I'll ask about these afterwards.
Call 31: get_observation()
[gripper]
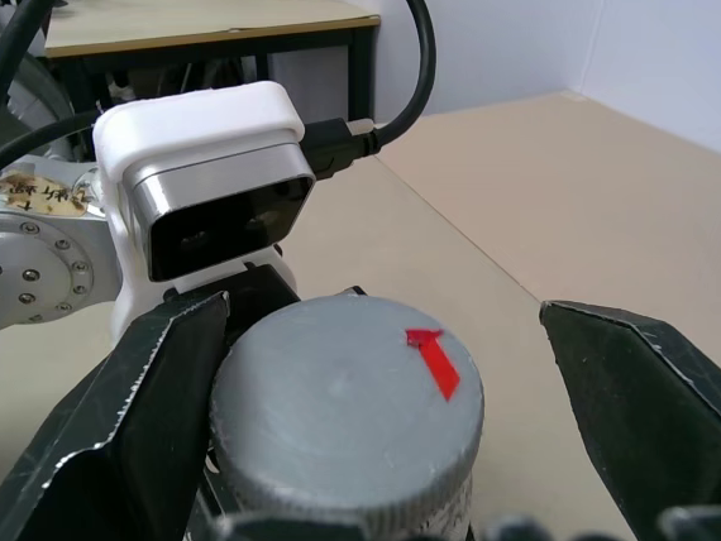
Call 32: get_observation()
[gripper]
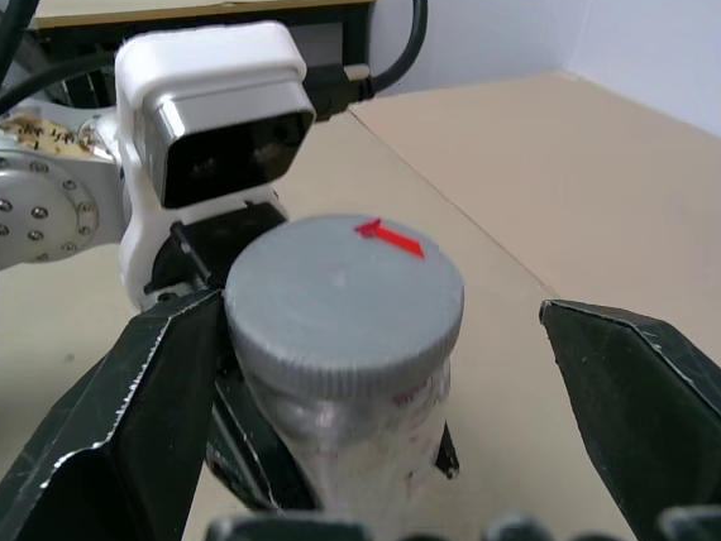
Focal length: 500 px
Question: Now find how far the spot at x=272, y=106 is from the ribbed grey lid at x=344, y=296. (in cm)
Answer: 5.7

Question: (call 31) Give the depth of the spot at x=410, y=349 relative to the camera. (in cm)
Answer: 9.2

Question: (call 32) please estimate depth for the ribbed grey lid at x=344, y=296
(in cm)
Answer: 9.6

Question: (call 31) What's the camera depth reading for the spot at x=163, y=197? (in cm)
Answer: 10.5

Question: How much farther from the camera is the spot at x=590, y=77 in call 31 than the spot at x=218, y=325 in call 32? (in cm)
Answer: 64.9

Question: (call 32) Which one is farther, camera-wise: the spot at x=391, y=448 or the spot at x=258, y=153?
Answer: spot at x=258, y=153

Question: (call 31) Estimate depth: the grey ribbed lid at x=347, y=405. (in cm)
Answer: 8.2

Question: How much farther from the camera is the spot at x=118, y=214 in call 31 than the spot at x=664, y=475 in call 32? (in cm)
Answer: 5.5

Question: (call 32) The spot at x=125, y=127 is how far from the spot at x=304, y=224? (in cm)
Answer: 6.0

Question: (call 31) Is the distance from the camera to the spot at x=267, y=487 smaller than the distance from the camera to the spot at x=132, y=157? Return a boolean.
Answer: true

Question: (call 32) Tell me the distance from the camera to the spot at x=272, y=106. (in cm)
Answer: 12.4

